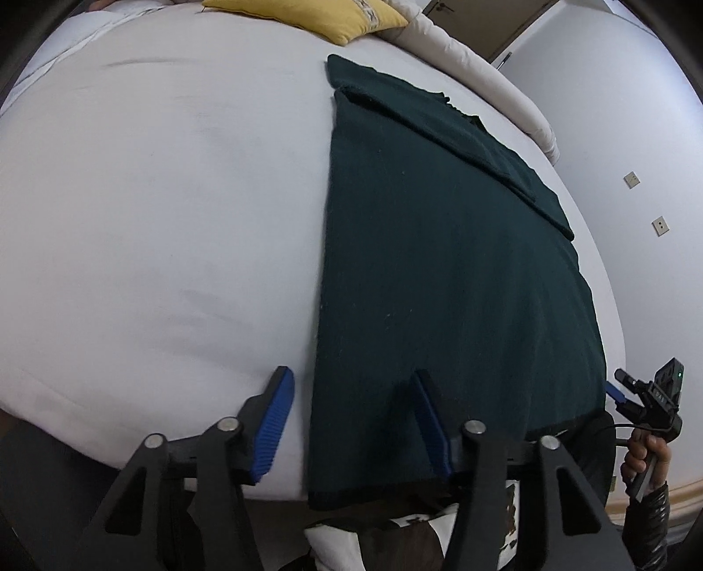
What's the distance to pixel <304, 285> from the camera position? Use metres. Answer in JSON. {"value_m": 0.124}
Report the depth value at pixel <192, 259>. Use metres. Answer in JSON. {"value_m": 0.104}
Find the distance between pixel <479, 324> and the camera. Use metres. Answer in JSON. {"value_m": 0.167}
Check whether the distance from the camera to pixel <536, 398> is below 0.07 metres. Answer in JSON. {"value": false}
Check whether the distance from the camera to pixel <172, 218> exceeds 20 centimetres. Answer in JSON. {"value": false}
